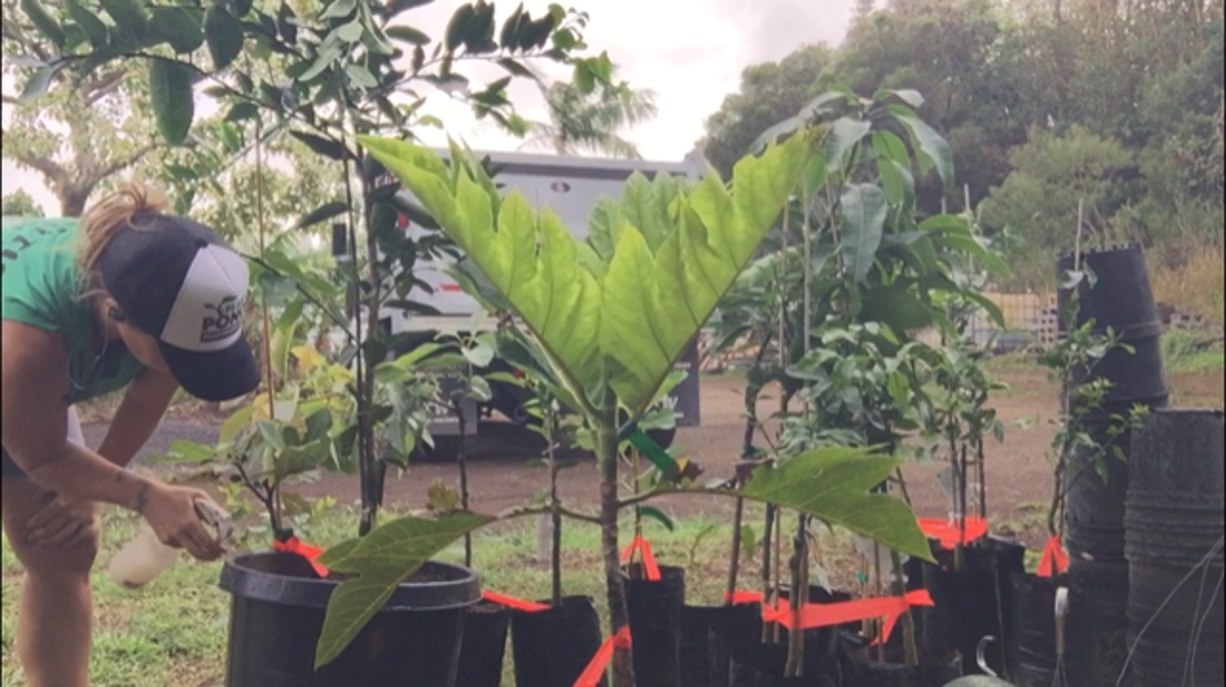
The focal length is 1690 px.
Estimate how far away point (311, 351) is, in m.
3.174
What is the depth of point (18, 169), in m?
2.505
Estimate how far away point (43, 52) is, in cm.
249.1
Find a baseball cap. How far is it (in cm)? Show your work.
Pixel: (184, 301)
Endpoints: (135, 215), (242, 395)
Size in pixels = √((242 − 135)² + (395 − 215)²) = 209 px
True size ≈ 27.0 cm
Distance = focal length × true size / size in pixels = 1690 × 27.0 / 209 = 218.3 cm
